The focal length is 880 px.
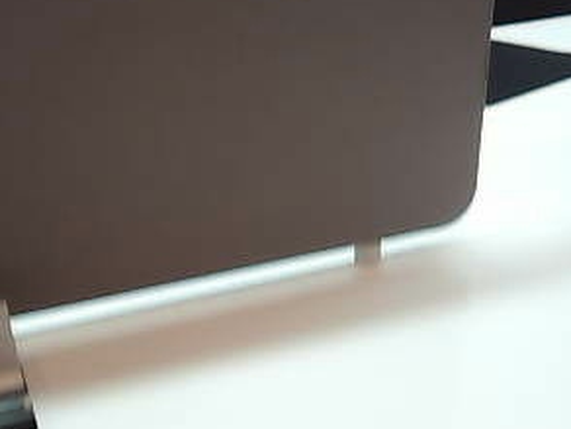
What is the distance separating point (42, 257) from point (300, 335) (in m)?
0.21

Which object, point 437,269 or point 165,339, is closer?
point 165,339

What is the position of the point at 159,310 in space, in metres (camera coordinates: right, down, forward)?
(-0.107, 0.081, 0.744)

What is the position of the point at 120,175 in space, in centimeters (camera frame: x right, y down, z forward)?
(-12.5, -3.0, 67.4)

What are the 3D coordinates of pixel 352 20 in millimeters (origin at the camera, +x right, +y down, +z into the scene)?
(51, -146, 703)

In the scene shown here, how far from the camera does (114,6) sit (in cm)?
62.6

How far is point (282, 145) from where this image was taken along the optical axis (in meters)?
0.72

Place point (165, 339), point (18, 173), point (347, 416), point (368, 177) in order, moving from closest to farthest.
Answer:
point (347, 416) → point (18, 173) → point (165, 339) → point (368, 177)

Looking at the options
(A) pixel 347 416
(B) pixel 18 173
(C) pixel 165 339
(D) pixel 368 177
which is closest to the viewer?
(A) pixel 347 416

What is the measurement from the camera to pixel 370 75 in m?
0.73

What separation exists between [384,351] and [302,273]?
15.1 cm

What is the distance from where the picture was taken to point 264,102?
0.70 m

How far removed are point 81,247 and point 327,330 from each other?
204 millimetres

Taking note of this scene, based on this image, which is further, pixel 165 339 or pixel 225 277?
pixel 225 277

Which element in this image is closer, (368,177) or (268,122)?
(268,122)

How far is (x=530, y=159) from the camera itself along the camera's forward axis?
1040 millimetres

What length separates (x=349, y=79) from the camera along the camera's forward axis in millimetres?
720

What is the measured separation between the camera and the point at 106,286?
2.319 feet

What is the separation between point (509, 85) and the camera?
1324 mm

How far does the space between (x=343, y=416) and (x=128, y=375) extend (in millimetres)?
168

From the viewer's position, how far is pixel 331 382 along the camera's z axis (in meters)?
0.63

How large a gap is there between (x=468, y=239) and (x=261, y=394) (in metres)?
0.31

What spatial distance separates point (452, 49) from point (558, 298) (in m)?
0.22
